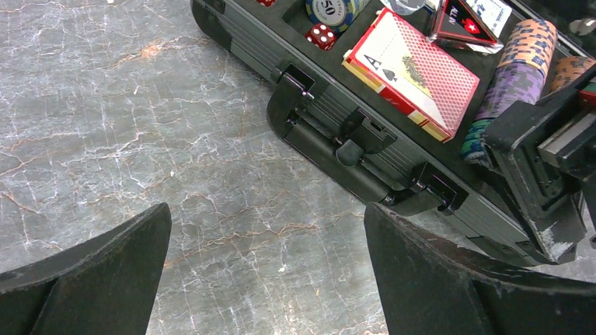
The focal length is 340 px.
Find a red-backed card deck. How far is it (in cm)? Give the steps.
Pixel: (402, 64)
Opposite edges: (364, 35), (464, 114)
Apparent size = sqrt((464 - 364)^2 + (114 - 35)^2) = 127 px
Actual size ≈ 8.9 cm
Depth = focal length * actual size / apparent size = 340 * 8.9 / 127 = 23.8 cm
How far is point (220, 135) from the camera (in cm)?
26.3
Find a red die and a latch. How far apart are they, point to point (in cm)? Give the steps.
Red die: pixel (320, 35), depth ≈ 24.0 cm
Latch: pixel (364, 138), depth ≈ 22.7 cm
Offset across the image ≈ 8.0 cm
Depth offset = 24.0 - 22.7 = 1.3 cm
Straight-line distance = sqrt(offset across the image^2 + depth offset^2) = sqrt(8.0^2 + 1.3^2) = 8.1 cm
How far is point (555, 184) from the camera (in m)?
0.137
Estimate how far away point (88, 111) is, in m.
0.245
